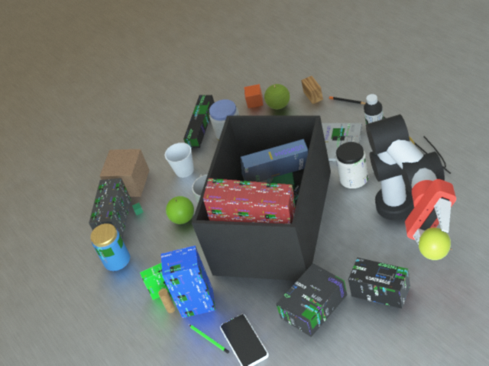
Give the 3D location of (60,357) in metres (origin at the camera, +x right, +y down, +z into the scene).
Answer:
(-0.467, 0.446, 2.081)

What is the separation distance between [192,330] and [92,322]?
27.6 centimetres

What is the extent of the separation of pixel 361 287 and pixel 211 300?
37.4cm

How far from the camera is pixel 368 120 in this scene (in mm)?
2361

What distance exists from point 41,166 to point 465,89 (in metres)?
1.330

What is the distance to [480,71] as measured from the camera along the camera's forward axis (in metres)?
2.472

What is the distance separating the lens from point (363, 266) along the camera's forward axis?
6.519 feet

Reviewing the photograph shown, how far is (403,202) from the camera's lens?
2146 millimetres

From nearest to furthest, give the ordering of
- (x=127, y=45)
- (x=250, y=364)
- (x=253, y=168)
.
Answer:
(x=250, y=364) < (x=253, y=168) < (x=127, y=45)

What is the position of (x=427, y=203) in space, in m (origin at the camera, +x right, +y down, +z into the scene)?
(0.408, 0.045, 1.825)

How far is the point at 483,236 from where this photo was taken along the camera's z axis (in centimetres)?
206.3

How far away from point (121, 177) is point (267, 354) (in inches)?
28.22

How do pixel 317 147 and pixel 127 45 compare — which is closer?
pixel 317 147

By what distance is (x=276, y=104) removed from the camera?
2.503 metres

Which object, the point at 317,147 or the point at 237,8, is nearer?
the point at 317,147

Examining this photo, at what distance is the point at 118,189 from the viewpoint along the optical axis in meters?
2.318

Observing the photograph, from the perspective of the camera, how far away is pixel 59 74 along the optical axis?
9.551 feet

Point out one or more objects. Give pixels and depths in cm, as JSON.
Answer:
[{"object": "box", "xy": [249, 201], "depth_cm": 192.1}]
